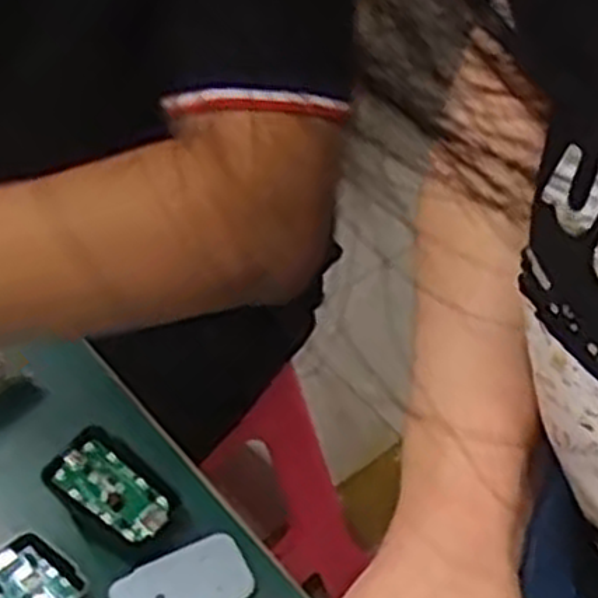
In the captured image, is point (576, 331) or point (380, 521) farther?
point (380, 521)

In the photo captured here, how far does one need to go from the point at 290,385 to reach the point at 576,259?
0.801m

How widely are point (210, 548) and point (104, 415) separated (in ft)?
0.361

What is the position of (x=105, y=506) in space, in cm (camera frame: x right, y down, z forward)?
(-10.3, 11.1, 56.5)

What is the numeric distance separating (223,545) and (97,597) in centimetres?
7.0

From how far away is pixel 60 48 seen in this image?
0.822 m

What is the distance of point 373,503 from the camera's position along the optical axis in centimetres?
143.0

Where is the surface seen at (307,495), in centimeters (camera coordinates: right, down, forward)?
(1.0, 21.9, 116.2)

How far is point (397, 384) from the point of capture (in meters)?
1.471

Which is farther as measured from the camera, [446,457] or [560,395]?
[446,457]

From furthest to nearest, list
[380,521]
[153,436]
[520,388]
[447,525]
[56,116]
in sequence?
[380,521]
[56,116]
[153,436]
[520,388]
[447,525]

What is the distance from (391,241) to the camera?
1.432m

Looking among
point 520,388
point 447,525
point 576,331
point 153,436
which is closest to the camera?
point 576,331

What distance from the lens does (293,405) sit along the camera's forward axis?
3.552 ft

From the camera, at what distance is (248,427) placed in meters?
1.028

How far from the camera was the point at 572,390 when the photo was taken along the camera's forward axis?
0.288 m

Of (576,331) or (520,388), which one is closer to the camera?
(576,331)

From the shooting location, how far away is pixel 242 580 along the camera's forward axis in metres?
0.547

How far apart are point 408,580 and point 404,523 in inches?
0.74

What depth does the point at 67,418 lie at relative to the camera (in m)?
0.630

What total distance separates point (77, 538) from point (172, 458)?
6.7 cm

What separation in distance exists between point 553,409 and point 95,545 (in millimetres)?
342

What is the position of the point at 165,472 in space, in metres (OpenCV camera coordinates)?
(-0.074, 0.097, 0.585)
